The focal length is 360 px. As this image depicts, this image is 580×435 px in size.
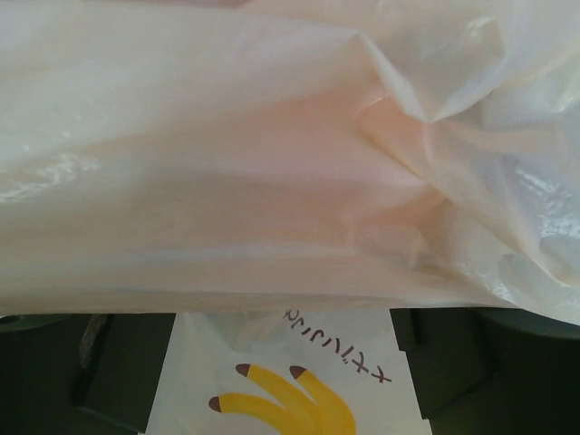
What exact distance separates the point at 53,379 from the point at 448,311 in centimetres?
9.2

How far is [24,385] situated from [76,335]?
0.014 metres

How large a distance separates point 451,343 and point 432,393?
22mm

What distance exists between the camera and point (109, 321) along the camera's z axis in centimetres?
8.8

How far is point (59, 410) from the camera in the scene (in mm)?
73

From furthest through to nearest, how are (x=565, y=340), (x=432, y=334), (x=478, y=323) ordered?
(x=432, y=334) > (x=478, y=323) > (x=565, y=340)

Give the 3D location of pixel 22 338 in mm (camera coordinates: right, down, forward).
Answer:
(-46, 21, 60)

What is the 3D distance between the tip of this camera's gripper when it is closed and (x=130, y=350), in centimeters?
6.8

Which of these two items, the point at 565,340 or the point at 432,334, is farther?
the point at 432,334

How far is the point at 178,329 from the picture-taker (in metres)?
0.194

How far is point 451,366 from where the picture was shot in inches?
3.60

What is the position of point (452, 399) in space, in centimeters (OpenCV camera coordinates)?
(4.2, 4.7, 9.0)

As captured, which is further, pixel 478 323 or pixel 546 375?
pixel 478 323

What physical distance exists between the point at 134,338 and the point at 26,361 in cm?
4.2

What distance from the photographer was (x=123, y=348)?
97 mm

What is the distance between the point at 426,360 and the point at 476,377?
2.9 cm

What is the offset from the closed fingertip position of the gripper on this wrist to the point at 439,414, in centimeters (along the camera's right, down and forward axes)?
(4.4, 3.7, -5.1)

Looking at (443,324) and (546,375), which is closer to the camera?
(546,375)

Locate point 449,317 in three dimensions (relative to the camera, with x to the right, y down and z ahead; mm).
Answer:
(42, 26, 93)

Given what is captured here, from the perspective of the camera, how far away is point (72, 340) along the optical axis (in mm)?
74

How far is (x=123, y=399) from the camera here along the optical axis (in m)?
0.097

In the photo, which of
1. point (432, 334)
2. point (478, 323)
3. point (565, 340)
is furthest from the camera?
point (432, 334)

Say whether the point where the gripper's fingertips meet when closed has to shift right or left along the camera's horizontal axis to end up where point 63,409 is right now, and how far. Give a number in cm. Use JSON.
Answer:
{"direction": "left", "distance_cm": 4.5}

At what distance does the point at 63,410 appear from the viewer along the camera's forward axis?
75 millimetres

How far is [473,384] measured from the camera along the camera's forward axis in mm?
81
